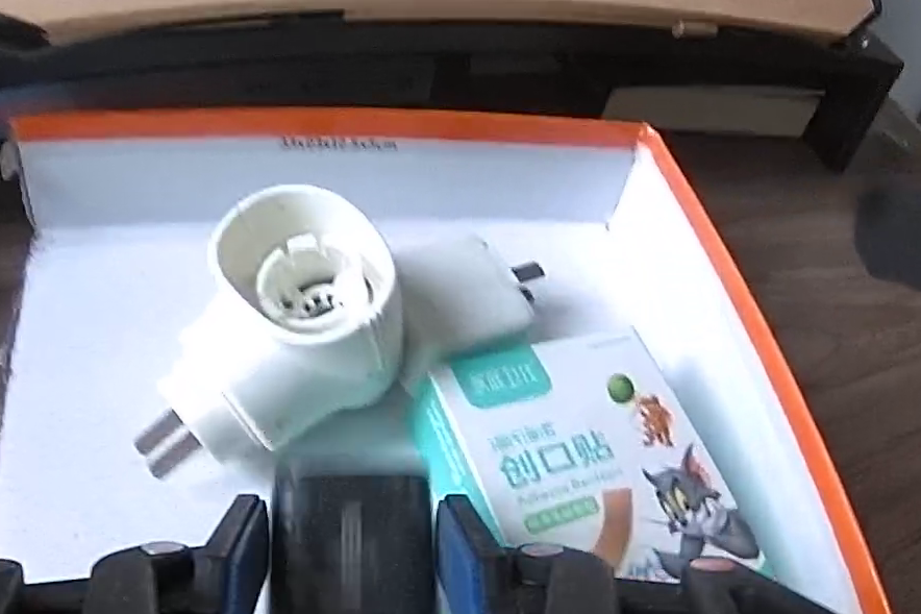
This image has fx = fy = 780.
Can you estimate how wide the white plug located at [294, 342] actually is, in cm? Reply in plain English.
For the white plug located at [294, 342], the width is 5.4 cm.

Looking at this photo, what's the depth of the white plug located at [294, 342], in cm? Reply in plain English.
The camera is separated from the white plug located at [294, 342] by 18.4 cm.

